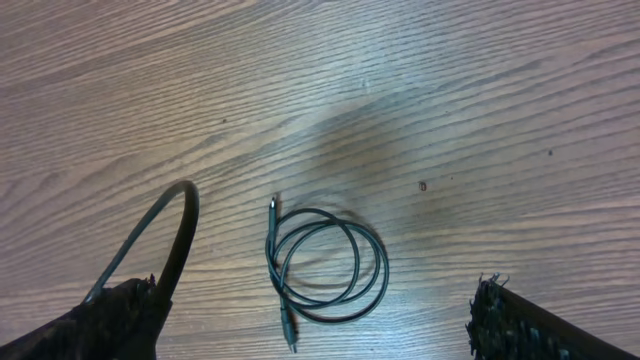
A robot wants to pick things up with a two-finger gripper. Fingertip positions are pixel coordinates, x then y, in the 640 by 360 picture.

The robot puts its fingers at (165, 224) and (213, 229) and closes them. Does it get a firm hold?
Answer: Yes

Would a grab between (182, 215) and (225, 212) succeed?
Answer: No

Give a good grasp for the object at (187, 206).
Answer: [[187, 187], [193, 252]]

